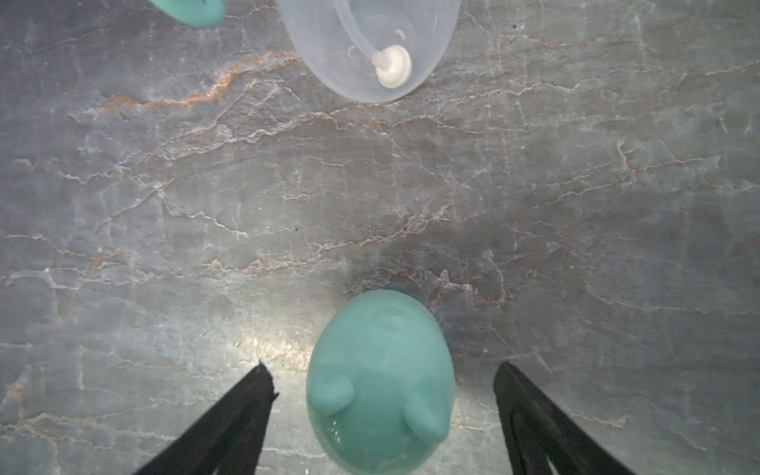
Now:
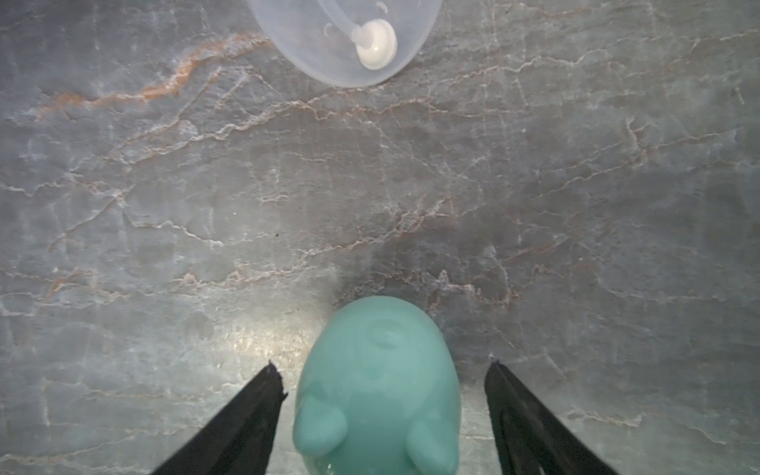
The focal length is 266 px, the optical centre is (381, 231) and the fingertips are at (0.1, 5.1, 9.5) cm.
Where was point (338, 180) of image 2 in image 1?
[353, 183]
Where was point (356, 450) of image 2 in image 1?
[359, 416]
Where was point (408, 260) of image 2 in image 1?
[412, 258]
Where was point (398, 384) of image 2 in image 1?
[399, 364]
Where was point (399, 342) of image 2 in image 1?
[402, 326]
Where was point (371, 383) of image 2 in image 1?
[375, 362]
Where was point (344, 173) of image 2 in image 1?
[358, 178]
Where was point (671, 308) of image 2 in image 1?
[655, 317]
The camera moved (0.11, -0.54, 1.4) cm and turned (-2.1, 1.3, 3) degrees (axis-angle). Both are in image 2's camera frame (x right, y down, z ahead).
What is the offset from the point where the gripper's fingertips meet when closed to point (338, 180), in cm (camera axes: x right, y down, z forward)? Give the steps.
Same point in image 1: (353, 183)
Lens distortion: small
Corrected for the turn = (353, 183) rotated by (2.1, -1.3, -3) degrees = (344, 174)
Parallax in x = 344 − 338 = 6 px, too small to triangulate
Depth by eye ≈ 13.2 cm
Right of the camera ≈ -2.2 cm
Down from the camera ≈ -2.3 cm
Offset = (right, down, depth) − fingertips = (-2.2, -2.3, 13.2) − (0.1, 5.1, 9.5) = (-2.3, -7.4, 3.7) cm
If I closed now, would that point be between the fingertips? no
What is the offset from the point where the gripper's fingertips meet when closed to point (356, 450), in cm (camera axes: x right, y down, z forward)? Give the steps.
Same point in image 1: (359, 416)
Lens distortion: small
Corrected for the turn = (359, 416) rotated by (2.1, -1.3, -3) degrees = (363, 403)
Parallax in y = 403 − 450 = -47 px
Pixels from centre = 403 − 231 = 172 px
Depth = (focal length × move down − pixels from centre × move ahead) ÷ parallax = (266 × (-0.54) − 172 × 1.4) ÷ (-47) = (-143.64 − 240.8) ÷ (-47) = -384.44 ÷ (-47) = 8.2 cm
Right of the camera ≈ -0.8 cm
Down from the camera ≈ 6.3 cm
Offset = (right, down, depth) − fingertips = (-0.8, 6.3, 8.2) − (0.1, 5.1, 9.5) = (-0.9, 1.2, -1.3) cm
If I closed now, would that point be between the fingertips? yes
